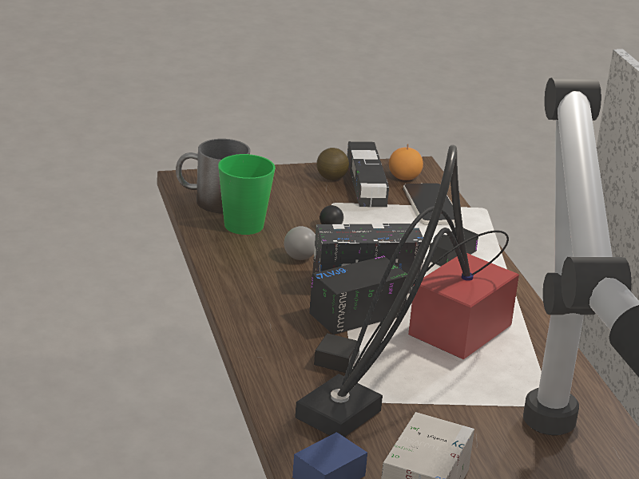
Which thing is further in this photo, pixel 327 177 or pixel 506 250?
pixel 506 250

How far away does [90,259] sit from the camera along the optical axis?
3.92 m

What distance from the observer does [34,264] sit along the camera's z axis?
12.715 ft

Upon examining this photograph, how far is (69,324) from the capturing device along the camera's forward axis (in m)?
3.62

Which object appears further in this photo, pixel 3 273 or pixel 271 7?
pixel 271 7

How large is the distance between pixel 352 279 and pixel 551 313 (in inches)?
14.46

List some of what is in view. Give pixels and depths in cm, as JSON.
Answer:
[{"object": "block", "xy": [335, 352], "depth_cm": 201.3}]

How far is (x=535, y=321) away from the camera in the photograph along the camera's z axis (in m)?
2.18

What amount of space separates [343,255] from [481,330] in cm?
24.2

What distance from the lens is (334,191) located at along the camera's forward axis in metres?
2.52

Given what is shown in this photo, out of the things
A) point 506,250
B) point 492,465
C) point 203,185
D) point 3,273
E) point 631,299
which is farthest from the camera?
point 506,250

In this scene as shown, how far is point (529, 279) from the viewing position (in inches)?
156.80

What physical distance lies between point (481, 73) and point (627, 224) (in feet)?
8.89

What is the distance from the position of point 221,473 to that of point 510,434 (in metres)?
1.33

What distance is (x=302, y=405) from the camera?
6.222 feet

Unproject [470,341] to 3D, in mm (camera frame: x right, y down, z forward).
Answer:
(213, 144, 2061)

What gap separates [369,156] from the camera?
2564 mm

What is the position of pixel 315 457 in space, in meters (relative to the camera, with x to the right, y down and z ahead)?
(-0.004, 0.267, 1.782)
